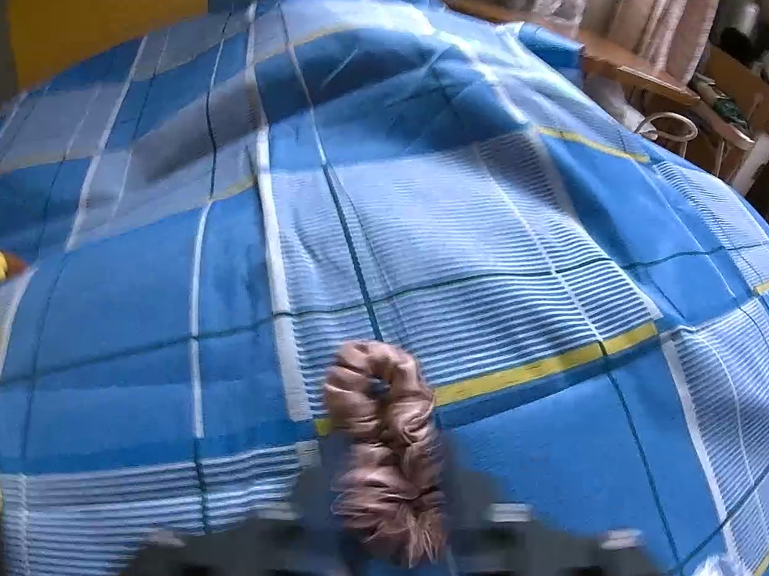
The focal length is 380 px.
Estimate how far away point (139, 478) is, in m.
0.109
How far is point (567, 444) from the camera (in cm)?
13.2
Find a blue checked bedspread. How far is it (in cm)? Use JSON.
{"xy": [546, 257], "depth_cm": 17.6}
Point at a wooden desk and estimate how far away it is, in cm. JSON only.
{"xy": [631, 68], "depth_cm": 48.3}
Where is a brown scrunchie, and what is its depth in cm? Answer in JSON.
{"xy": [387, 446], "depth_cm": 11.2}
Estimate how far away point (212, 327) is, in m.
0.143
